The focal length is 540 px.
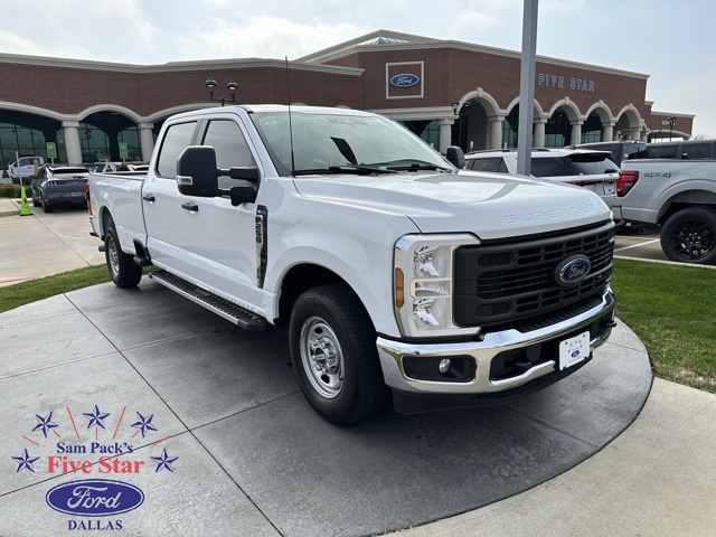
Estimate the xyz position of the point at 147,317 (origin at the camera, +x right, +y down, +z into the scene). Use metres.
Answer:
(-2.31, 0.53, 5.89)

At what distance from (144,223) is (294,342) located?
308 cm

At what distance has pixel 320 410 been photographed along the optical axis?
347cm

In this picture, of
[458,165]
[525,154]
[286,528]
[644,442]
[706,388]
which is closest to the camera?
[286,528]

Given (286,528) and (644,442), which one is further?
(644,442)

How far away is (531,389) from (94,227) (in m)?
6.98

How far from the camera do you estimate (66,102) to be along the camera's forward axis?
3434cm

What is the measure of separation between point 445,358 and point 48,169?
886 inches

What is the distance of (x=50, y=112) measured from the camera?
3406 centimetres

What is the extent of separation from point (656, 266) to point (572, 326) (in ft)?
17.8

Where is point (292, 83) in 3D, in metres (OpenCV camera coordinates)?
(-4.40, -12.45, 36.22)

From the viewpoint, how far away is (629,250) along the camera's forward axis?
9570mm

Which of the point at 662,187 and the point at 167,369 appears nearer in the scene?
the point at 167,369

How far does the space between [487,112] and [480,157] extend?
3522 cm

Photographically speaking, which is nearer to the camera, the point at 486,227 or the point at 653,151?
the point at 486,227

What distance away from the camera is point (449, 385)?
9.00ft

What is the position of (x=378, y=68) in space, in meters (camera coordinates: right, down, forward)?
(1.48, -14.32, 38.62)

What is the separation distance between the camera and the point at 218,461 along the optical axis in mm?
3125

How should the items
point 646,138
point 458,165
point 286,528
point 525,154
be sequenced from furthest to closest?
point 646,138, point 525,154, point 458,165, point 286,528

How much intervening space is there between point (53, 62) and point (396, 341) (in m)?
38.4

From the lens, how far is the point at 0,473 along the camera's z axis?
3029 millimetres

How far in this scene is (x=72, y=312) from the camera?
243 inches

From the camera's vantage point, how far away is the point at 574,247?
3107 mm
